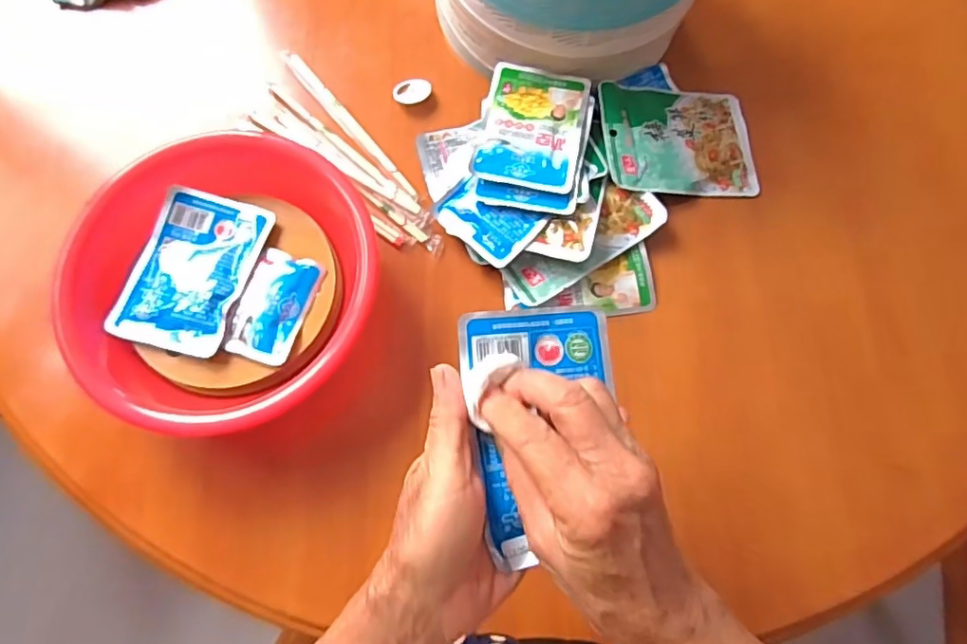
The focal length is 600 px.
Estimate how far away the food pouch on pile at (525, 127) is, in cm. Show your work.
Edge pixels: (545, 71), (521, 186)
Real size ≈ 10.3 cm
Size in pixels = √((545 - 521)² + (186 - 71)²) = 117 px
Depth = focal length · real size / size in pixels = 600 · 10.3 / 117 = 52.8 cm
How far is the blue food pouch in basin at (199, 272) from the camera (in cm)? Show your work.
Edge pixels: (223, 197), (158, 349)
Real size ≈ 13.2 cm
Size in pixels = √((223 - 158)² + (349 - 197)²) = 165 px
Depth = focal length · real size / size in pixels = 600 · 13.2 / 165 = 48.0 cm
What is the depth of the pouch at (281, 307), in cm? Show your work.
Edge pixels: (303, 259), (257, 363)
Real size ≈ 9.0 cm
Size in pixels = √((303 - 257)² + (363 - 259)²) = 114 px
Depth = focal length · real size / size in pixels = 600 · 9.0 / 114 = 47.4 cm
